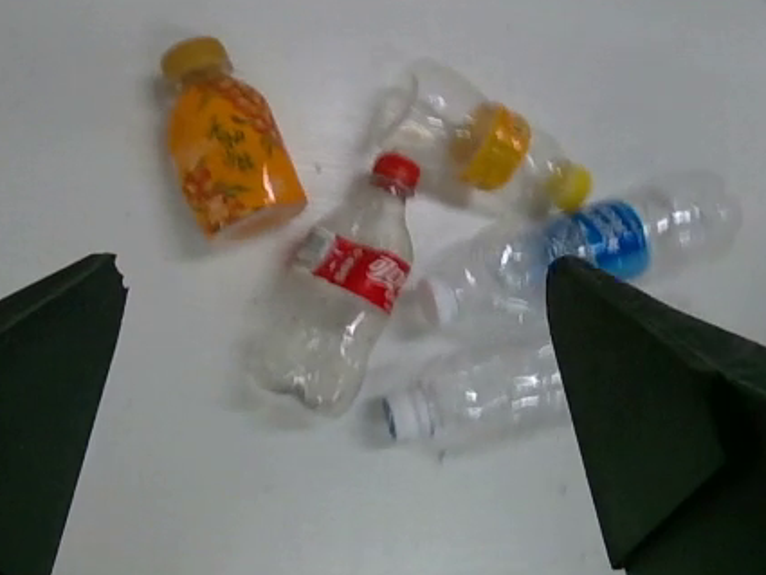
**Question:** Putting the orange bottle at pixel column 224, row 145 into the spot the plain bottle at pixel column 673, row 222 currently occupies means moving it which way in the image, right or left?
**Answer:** Right

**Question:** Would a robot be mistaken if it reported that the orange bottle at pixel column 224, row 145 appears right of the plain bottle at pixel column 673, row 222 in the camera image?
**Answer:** Yes

